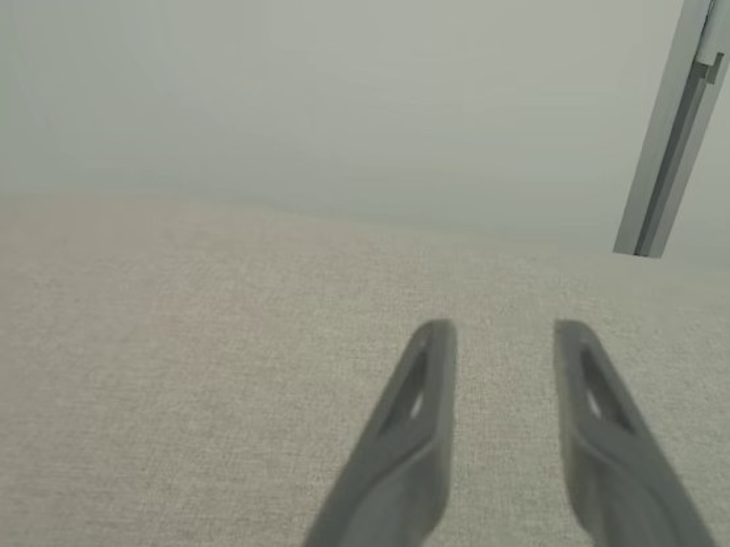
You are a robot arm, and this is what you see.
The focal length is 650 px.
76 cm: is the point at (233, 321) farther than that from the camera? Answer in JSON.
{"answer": false}
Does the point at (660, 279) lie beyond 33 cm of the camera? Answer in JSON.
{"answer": true}
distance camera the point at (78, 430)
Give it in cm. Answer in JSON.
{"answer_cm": 28.4}
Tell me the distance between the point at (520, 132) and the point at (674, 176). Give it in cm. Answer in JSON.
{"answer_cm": 19.5}
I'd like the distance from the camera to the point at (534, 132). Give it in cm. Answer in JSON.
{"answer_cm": 69.2}
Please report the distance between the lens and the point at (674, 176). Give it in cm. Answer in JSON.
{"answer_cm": 70.7}
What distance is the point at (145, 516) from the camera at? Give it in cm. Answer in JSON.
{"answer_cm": 24.7}
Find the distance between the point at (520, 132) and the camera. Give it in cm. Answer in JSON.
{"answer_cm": 69.4}
